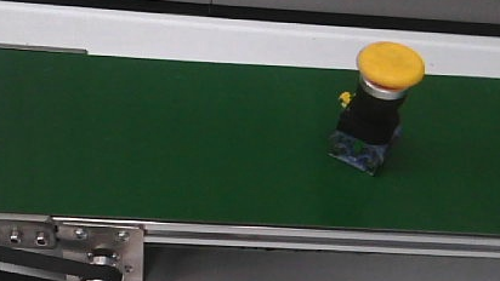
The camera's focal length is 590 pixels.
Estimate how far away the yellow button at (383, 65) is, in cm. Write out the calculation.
Physical span ≈ 3.7 cm
Edge pixels: (358, 65), (424, 65)
Span in the image = 424 − 358 = 66 px
Distance = focal length × physical span ÷ span in the image = 590 × 3.7 ÷ 66 = 33.1 cm
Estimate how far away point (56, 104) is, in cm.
39.7
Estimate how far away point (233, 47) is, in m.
0.563
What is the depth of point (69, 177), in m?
0.359
